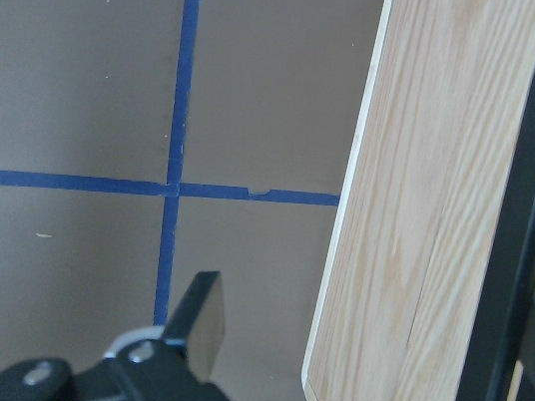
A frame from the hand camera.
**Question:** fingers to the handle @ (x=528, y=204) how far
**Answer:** About 6 centimetres.

